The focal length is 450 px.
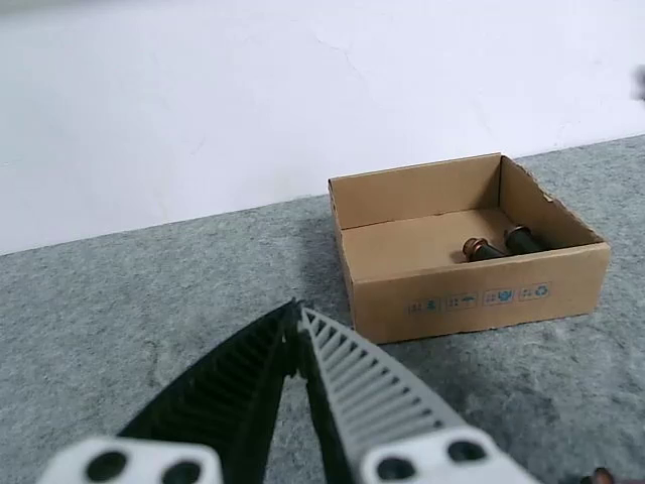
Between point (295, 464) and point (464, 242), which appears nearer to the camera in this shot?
point (295, 464)

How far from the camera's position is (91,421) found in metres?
0.27

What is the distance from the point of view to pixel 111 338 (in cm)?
33.1

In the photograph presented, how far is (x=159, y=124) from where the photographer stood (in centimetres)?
42.8

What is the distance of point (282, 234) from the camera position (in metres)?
0.42

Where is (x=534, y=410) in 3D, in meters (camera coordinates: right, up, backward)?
(0.109, -0.087, -0.236)

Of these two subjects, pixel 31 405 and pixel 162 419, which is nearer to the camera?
pixel 162 419

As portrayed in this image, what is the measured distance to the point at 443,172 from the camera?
1.268 feet

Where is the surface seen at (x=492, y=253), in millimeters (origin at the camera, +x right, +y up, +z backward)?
(120, -8, -325)

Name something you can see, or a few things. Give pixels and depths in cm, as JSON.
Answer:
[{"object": "box", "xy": [473, 292], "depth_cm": 26.8}]

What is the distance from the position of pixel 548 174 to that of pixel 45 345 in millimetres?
459

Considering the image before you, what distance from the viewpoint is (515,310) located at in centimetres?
27.9

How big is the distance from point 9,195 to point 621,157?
60.2cm

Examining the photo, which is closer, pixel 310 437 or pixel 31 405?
pixel 310 437

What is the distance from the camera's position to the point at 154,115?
42.3 cm

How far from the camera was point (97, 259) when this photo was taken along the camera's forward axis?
16.84 inches

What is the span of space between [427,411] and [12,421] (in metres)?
0.29

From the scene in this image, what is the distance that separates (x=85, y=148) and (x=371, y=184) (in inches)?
10.69
